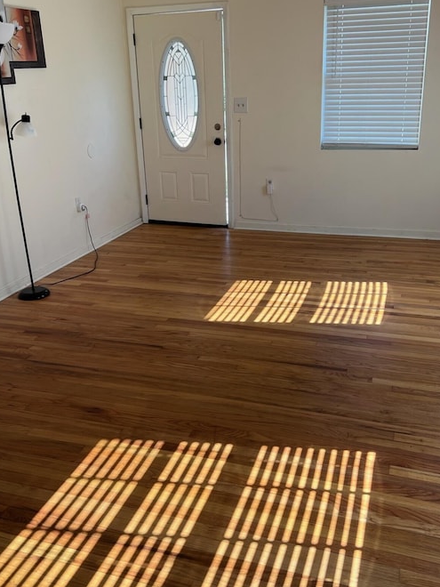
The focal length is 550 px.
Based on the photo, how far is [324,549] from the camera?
1.94 m

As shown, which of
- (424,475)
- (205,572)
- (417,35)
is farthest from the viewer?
(417,35)

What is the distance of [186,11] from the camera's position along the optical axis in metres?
5.36

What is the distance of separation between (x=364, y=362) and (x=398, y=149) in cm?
283

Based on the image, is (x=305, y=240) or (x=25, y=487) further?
(x=305, y=240)

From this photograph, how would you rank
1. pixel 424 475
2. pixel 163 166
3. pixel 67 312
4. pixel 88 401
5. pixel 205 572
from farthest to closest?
pixel 163 166
pixel 67 312
pixel 88 401
pixel 424 475
pixel 205 572

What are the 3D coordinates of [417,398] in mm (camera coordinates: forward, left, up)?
(2775, -992, -529)

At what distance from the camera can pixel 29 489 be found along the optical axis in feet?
7.41

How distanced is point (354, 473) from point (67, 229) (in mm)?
3580

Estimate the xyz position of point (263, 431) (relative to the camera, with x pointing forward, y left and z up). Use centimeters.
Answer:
(257, -20, -64)

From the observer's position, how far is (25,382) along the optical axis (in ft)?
10.1

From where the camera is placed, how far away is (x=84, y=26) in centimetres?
498

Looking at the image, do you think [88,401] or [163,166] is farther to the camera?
[163,166]

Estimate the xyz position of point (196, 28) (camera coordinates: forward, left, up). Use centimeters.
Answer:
(540, 23, 259)

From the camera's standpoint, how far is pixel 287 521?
207 cm

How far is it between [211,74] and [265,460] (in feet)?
14.0

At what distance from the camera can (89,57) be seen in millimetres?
5085

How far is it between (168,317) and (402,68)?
3.22 m

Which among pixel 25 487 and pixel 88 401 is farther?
pixel 88 401

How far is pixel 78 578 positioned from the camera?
6.11 ft

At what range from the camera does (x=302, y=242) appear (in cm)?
544

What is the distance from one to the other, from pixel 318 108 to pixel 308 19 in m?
0.79

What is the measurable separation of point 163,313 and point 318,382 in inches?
53.5
